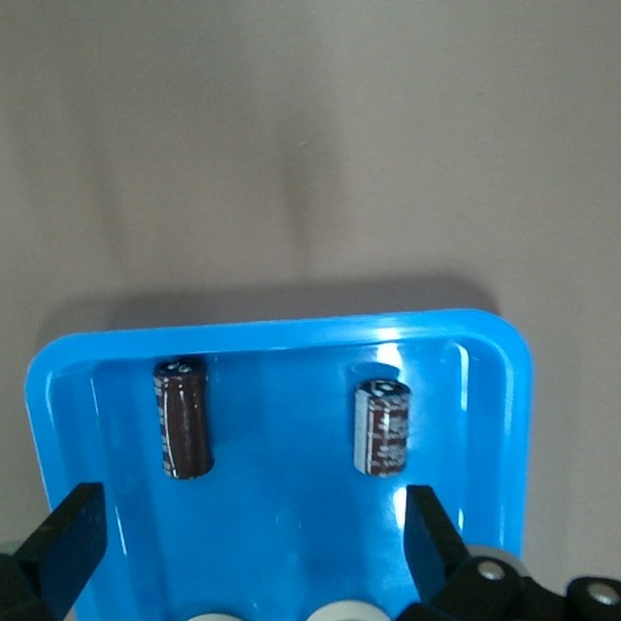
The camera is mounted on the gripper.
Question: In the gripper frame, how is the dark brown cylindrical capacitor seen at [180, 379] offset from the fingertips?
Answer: Shift 44 mm left, 24 mm up and 96 mm forward.

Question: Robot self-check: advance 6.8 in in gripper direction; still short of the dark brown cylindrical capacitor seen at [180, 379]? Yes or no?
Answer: No.

